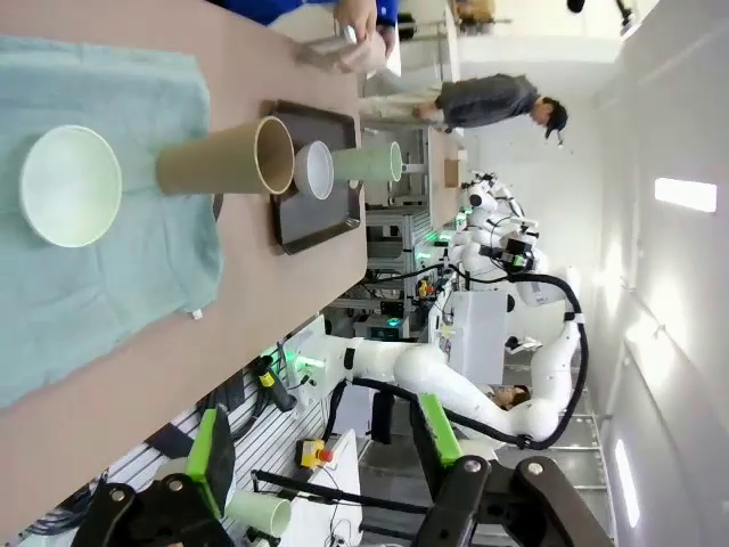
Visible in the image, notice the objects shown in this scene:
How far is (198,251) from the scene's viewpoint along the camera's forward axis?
542 mm

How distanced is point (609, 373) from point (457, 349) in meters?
2.849

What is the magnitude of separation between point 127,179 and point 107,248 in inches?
3.37

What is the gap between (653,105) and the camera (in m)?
2.745

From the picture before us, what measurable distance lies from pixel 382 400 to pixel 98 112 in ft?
8.318

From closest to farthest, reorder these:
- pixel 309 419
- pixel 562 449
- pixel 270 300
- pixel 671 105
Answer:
1. pixel 270 300
2. pixel 309 419
3. pixel 671 105
4. pixel 562 449

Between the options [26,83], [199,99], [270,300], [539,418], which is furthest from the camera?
[539,418]

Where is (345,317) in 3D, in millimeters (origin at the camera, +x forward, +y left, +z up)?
(3366, 85, -290)

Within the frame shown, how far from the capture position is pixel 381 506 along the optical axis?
2.383 feet

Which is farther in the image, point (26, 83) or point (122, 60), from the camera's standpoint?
point (122, 60)

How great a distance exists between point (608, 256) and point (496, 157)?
2.042 metres

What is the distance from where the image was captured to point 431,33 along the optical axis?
343.2 centimetres

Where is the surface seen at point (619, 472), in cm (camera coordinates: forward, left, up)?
(311.3, -252.8, -183.1)

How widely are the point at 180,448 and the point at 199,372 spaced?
0.241 m

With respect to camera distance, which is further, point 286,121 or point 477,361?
point 477,361

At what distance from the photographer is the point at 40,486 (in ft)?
1.013

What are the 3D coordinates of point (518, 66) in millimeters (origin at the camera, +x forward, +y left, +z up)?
(3822, -1760, 2326)

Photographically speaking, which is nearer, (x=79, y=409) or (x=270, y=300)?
(x=79, y=409)

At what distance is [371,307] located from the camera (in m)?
2.712

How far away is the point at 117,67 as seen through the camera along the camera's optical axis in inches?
14.84

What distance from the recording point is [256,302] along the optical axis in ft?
2.316

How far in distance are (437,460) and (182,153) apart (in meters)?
0.457

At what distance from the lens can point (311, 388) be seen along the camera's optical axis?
3.689 feet
